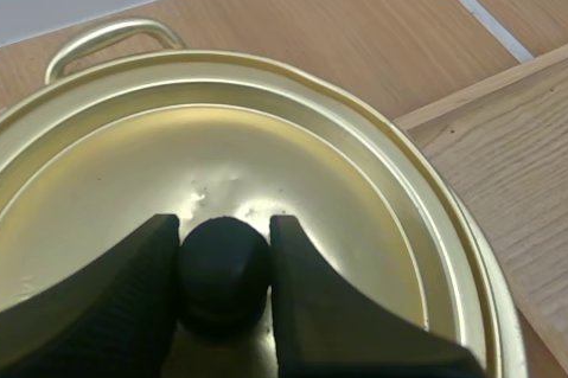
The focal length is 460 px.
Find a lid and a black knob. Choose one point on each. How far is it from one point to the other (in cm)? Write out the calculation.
Lid: at (199, 135), depth ≈ 14.9 cm
Black knob: at (223, 271), depth ≈ 10.5 cm
Offset across the image ≈ 3.2 cm
Depth offset = 14.9 − 10.5 = 4.4 cm
Straight-line distance = √(offset across the image² + depth offset²) = √(3.2² + 4.4²) = 5.4 cm
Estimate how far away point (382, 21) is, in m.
0.28
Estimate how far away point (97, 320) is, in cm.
7.5
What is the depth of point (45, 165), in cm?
13.0
